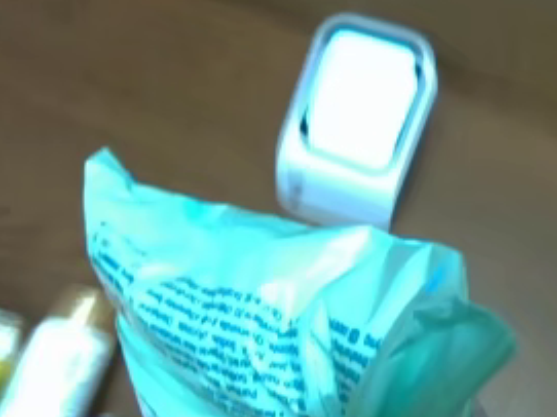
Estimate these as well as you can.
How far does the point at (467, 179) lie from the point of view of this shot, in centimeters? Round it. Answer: Around 51 cm.
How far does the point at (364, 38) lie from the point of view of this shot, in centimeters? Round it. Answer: Around 47 cm.
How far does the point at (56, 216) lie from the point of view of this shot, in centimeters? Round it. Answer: Around 54 cm.
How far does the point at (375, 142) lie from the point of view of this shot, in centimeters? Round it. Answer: Around 45 cm.
